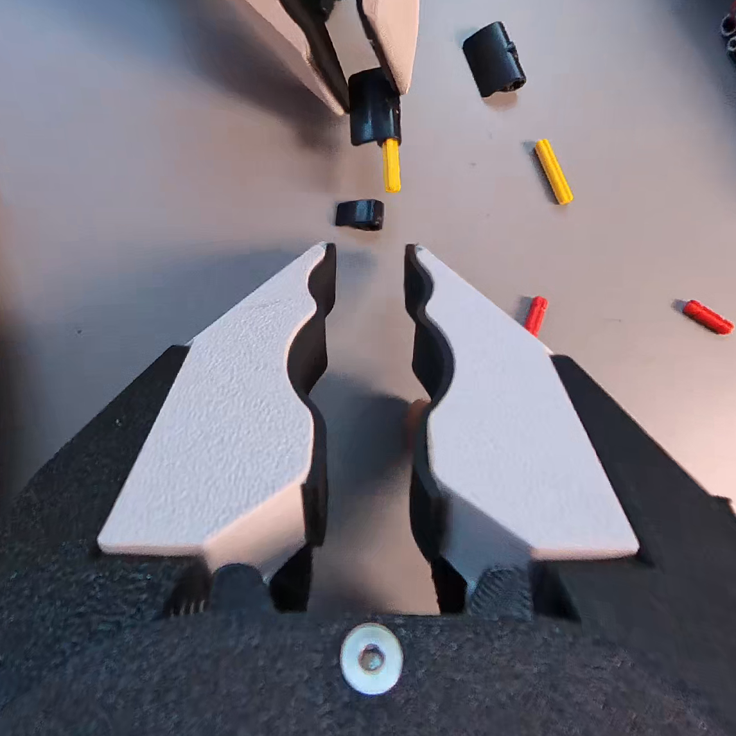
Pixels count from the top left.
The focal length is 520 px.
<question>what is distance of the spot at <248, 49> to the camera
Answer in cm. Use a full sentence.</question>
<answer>The image puts the spot at <248, 49> at a depth of 16.6 cm.</answer>
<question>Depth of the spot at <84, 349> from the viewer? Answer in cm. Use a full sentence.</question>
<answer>The camera is separated from the spot at <84, 349> by 15.2 cm.</answer>
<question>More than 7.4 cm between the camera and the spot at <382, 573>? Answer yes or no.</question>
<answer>yes</answer>
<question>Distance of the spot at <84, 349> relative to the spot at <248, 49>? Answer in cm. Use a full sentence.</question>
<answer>The distance from the spot at <248, 49> to the spot at <84, 349> is 11.3 cm.</answer>
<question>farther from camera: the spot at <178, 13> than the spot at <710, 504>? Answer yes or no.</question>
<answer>yes</answer>
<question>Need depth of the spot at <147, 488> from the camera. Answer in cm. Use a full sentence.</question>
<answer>The distance between the camera and the spot at <147, 488> comes out to 7.3 cm.</answer>
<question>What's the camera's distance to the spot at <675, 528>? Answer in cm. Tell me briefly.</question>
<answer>The camera depth at the spot at <675, 528> is 6.9 cm.</answer>
